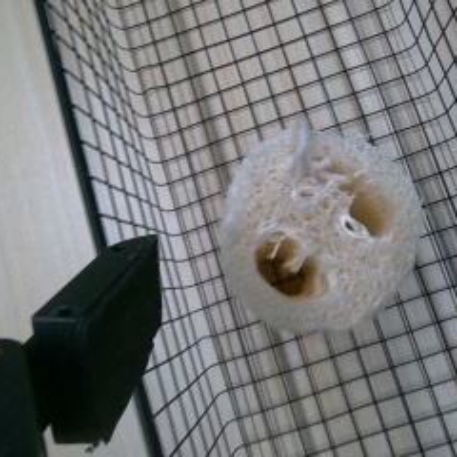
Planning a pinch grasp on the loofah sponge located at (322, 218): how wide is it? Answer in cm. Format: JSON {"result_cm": 5.7}
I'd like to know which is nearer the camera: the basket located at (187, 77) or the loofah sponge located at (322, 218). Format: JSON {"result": "loofah sponge"}
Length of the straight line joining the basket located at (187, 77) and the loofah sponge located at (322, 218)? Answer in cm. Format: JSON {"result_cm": 13.7}
